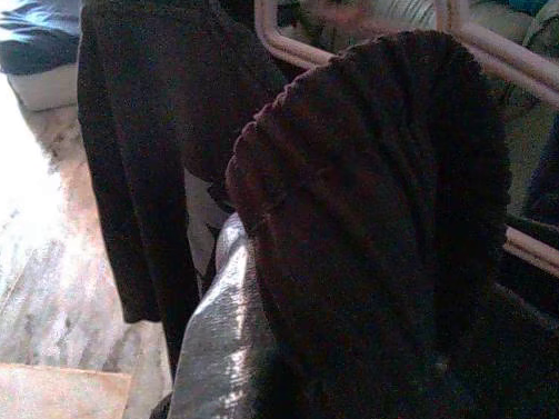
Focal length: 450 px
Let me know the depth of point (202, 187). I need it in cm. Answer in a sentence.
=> From the viewpoint of this photo, point (202, 187) is 26.8 cm away.
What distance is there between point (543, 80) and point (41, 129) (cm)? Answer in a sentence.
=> The segment joining point (543, 80) and point (41, 129) has a length of 121.9 cm.
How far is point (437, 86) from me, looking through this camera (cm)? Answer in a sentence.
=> From where the picture was taken, point (437, 86) is about 6.9 cm away.
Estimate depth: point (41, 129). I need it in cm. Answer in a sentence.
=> As far as I can tell, point (41, 129) is 111.9 cm from the camera.
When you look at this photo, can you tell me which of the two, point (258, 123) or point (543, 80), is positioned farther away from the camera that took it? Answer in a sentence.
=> Between point (258, 123) and point (543, 80), the more distant from the lens is point (543, 80).
